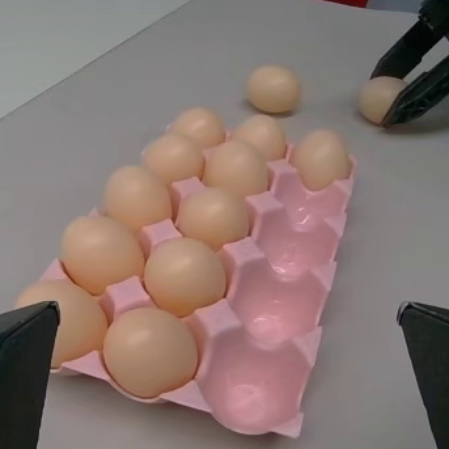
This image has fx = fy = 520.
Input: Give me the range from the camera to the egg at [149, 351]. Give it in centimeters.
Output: 21
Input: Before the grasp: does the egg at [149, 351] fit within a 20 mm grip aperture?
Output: nope
